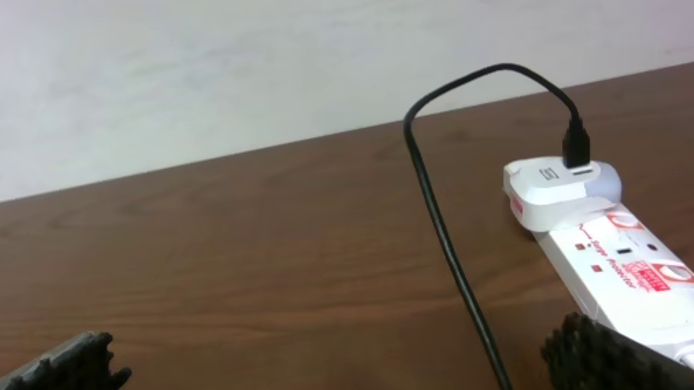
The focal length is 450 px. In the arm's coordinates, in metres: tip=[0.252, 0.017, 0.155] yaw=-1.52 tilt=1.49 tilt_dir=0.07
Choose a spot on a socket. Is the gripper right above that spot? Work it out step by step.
Socket: pixel (638, 268)
Spot straight below the gripper: below the image
Offset right in the image ≈ 0.169 m
Offset up in the image ≈ 0.152 m
Image right, in the arm's axes = (cos(yaw), sin(yaw)) = (cos(-1.52), sin(-1.52)) = (0.051, -0.999)
Image up, in the arm's axes = (-sin(yaw), cos(yaw)) = (0.999, 0.051)
Move = offset right × image right + offset up × image up = 0.169 × (0.051, -0.999) + 0.152 × (0.999, 0.051) = (0.160, -0.161) m
New position = tip + move = (0.252, 0.017) + (0.160, -0.161) = (0.412, -0.144) m
Distance to move = √(0.160² + (-0.161)²) = 0.227 m
Lined up (within 0.02 m)? 0.227 ≥ 0.02, so no
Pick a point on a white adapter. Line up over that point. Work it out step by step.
White adapter: pixel (557, 188)
Spot straight below the gripper: below the image
Offset right in the image ≈ 0.144 m
Offset up in the image ≈ 0.206 m
Image right, in the arm's axes = (cos(yaw), sin(yaw)) = (cos(-1.52), sin(-1.52)) = (0.051, -0.999)
Image up, in the arm's axes = (-sin(yaw), cos(yaw)) = (0.999, 0.051)
Move = offset right × image right + offset up × image up = 0.144 × (0.051, -0.999) + 0.206 × (0.999, 0.051) = (0.213, -0.133) m
New position = tip + move = (0.252, 0.017) + (0.213, -0.133) = (0.465, -0.116) m
Distance to move = √(0.213² + (-0.133)²) = 0.251 m
Lined up before moving (within 0.02 m)? 0.251 ≥ 0.02, so no
